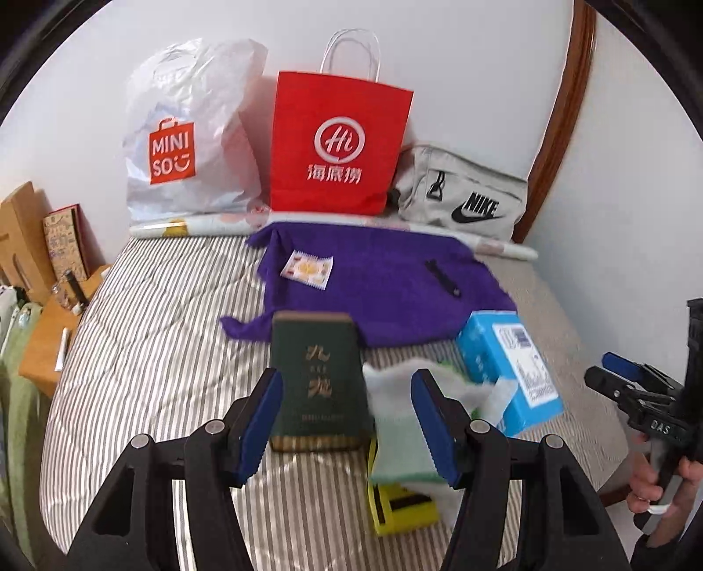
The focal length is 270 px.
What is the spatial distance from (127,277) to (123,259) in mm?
52

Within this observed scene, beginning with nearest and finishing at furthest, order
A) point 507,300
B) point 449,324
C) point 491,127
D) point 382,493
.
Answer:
1. point 382,493
2. point 449,324
3. point 507,300
4. point 491,127

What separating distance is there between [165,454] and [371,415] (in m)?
0.16

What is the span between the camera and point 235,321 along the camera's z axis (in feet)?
0.89

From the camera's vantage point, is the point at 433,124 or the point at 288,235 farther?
the point at 433,124

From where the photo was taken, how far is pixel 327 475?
0.678ft

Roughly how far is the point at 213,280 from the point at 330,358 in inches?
8.74

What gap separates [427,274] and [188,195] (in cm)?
40.7

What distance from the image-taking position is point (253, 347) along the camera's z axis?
0.936ft

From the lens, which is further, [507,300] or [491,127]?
[491,127]

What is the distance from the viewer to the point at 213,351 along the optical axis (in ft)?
0.89

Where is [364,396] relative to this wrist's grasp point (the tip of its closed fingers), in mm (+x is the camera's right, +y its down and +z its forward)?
(14, 37, 74)

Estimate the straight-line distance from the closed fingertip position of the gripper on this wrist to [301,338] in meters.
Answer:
0.11

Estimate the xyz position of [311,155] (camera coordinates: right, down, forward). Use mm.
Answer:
(-60, -254, 407)

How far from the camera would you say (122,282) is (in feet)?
0.99

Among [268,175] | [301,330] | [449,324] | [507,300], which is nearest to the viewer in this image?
[301,330]

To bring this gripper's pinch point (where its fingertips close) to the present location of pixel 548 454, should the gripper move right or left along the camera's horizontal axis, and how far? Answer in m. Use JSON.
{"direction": "right", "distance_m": 0.061}

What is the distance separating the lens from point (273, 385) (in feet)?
0.34

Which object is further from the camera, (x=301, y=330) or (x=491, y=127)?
(x=491, y=127)

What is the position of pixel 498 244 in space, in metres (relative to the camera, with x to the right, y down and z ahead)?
(0.336, -0.134, 0.520)

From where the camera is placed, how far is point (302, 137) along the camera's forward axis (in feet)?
1.25

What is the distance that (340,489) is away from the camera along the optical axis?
0.20 metres

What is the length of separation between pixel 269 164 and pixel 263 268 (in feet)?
0.78

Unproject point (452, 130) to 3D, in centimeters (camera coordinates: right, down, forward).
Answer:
(24.8, -41.0, 50.1)

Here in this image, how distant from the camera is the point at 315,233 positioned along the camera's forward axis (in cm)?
41.0

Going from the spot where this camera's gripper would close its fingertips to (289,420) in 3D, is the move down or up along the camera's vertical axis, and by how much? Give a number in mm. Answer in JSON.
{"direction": "down", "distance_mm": 48}

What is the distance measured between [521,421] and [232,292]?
37.2 cm
